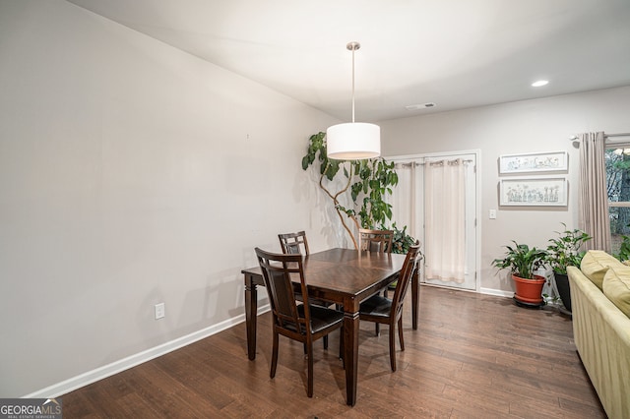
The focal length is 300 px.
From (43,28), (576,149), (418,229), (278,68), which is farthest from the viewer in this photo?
(418,229)

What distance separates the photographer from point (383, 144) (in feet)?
17.0

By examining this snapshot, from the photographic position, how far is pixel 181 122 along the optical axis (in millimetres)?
2781

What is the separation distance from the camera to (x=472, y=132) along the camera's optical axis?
4410mm

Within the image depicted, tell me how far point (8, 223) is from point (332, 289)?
2.05 metres

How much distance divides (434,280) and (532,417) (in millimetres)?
2971

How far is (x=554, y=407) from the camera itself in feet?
6.25

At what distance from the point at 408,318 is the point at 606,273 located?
180 cm

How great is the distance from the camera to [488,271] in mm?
4324

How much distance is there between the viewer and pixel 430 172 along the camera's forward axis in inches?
186

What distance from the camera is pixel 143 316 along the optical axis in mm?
2504

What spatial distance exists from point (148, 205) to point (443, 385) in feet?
8.73

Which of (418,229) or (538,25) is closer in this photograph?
(538,25)

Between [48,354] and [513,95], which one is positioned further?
[513,95]

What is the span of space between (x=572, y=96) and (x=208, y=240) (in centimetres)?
468

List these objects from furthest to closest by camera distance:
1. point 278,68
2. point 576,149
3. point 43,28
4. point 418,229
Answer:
1. point 418,229
2. point 576,149
3. point 278,68
4. point 43,28

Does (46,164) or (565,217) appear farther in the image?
(565,217)

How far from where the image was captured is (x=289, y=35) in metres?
2.50

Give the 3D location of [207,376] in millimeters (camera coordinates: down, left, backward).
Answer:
(1247, 805, -2271)

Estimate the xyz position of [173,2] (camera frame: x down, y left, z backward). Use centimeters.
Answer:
(-143, 97, -209)

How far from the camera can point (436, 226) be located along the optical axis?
468 cm

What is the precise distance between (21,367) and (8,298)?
45cm

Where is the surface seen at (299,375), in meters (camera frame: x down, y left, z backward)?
(1.24, 0.11, -2.27)
